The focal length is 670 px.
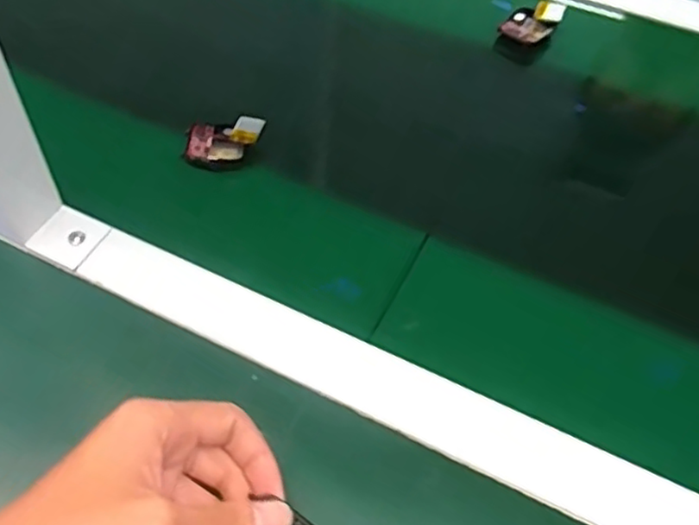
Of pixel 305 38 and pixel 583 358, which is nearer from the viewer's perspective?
pixel 583 358

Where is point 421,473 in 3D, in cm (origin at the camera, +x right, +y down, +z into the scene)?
(3.6, 11.0, 34.9)

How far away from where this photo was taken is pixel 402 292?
41.9 cm

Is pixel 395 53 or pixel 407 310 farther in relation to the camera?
pixel 395 53

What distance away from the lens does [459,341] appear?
0.404 m

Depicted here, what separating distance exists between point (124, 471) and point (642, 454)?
0.885ft

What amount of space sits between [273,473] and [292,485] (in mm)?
35

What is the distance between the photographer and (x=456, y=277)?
0.428 meters

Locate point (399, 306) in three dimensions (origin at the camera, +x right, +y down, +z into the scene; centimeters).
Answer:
(2.9, 2.7, 41.3)

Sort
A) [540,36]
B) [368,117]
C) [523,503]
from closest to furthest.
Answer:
[523,503]
[540,36]
[368,117]

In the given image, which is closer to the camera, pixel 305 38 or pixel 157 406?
pixel 157 406

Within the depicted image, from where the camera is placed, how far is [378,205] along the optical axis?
0.932 metres

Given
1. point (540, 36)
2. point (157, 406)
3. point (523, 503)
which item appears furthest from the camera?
point (540, 36)

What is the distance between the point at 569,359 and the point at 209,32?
52.0 centimetres

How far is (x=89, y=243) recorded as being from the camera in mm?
411

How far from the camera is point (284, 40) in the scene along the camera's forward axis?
29.55 inches

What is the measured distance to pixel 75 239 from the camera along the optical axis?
0.411 metres

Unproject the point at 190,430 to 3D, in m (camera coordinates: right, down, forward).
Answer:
(-0.072, 0.076, 0.294)

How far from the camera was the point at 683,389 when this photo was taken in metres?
0.381

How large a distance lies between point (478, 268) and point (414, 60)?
17.33 inches

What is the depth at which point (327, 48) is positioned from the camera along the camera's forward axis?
2.519 feet

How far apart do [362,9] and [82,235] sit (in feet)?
1.472

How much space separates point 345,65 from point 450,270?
0.434 metres
